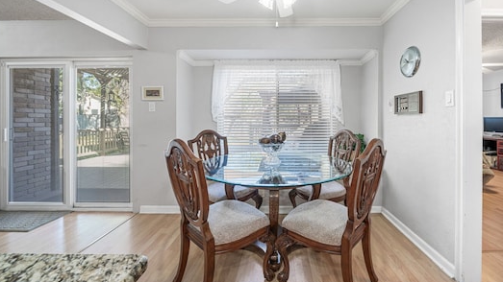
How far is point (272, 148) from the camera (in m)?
2.203
